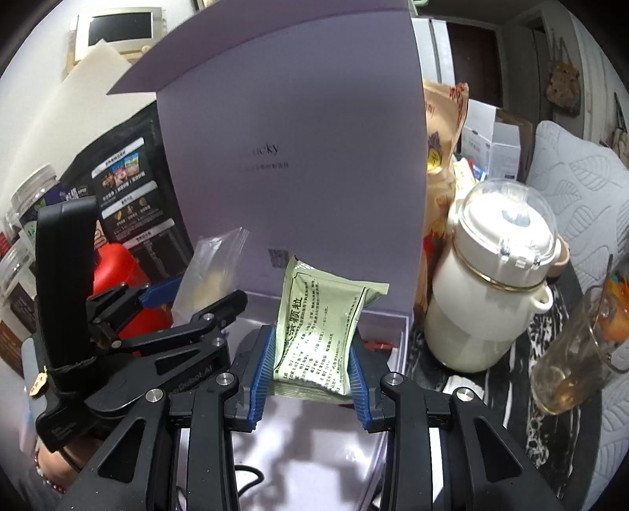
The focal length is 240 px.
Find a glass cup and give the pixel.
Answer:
(574, 354)

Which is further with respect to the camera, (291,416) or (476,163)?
(476,163)

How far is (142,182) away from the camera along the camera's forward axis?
0.674 ft

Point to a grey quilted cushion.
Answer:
(582, 189)

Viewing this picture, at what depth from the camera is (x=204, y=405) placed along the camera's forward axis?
0.201ft

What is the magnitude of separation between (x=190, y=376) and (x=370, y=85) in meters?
0.181

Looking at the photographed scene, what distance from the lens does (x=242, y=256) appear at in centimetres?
21.9

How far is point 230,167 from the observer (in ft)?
0.555

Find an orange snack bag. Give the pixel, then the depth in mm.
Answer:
[444,157], 120 mm

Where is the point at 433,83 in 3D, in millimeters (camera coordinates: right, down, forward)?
(74, -111, 99)

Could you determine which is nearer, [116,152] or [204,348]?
[204,348]

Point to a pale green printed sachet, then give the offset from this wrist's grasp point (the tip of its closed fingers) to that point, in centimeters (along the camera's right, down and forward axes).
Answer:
(319, 334), offset (0.4, -0.5, -1.6)

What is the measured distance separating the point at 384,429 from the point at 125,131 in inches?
12.92

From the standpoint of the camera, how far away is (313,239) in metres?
0.180

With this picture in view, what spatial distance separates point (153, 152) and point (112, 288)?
0.145 m

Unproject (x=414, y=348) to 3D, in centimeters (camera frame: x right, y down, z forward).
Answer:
(10.6, 8.0, 21.8)

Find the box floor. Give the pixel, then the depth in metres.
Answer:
(307, 440), 0.173 metres

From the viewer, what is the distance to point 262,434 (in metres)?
0.182

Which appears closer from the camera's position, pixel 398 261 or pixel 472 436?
pixel 472 436

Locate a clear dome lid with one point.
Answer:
(516, 211)

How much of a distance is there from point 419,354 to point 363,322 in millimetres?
72

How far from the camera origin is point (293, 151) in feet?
0.477

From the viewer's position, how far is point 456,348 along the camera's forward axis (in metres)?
0.166
